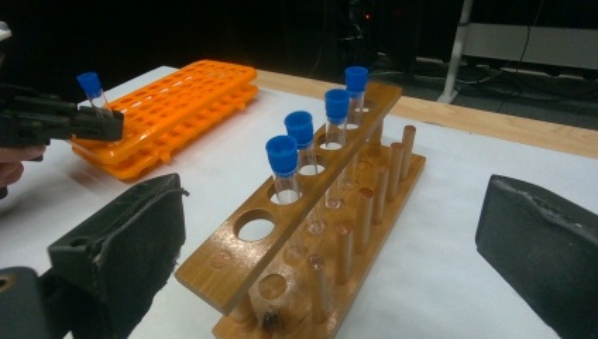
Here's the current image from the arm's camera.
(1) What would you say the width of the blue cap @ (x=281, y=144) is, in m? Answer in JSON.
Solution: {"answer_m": 0.014}
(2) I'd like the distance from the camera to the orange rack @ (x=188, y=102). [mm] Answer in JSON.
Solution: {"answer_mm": 390}
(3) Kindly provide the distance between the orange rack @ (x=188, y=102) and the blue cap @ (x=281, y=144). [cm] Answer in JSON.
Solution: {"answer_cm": 27.2}
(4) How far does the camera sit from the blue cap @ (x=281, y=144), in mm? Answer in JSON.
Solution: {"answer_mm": 162}
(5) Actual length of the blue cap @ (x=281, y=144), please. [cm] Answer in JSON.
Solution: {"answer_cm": 2.1}
